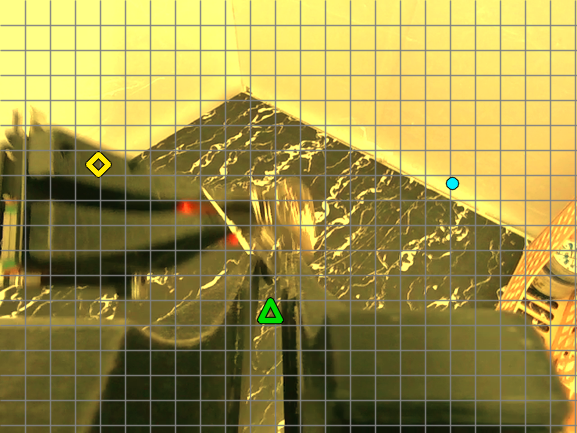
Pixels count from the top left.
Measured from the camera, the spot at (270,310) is 54 cm away.
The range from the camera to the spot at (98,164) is 16 cm.
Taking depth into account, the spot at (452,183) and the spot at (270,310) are 43 cm apart.
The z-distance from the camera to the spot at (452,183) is 69 cm.
